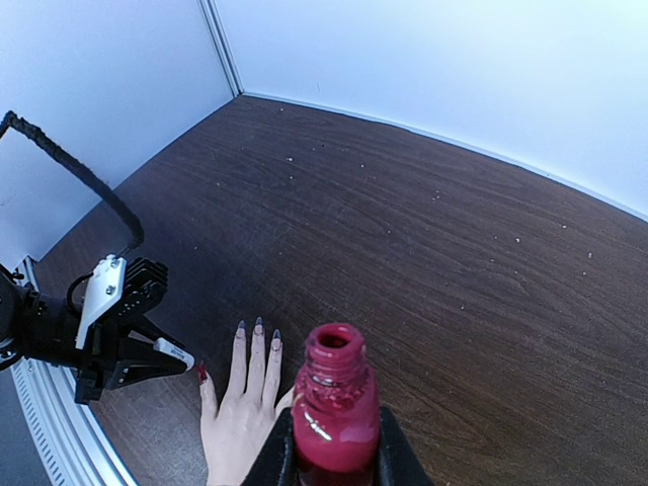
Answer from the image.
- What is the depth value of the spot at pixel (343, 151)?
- ~60.9 centimeters.
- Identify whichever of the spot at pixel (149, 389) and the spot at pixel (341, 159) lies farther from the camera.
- The spot at pixel (341, 159).
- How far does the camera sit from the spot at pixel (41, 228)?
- ~60.3 centimeters.
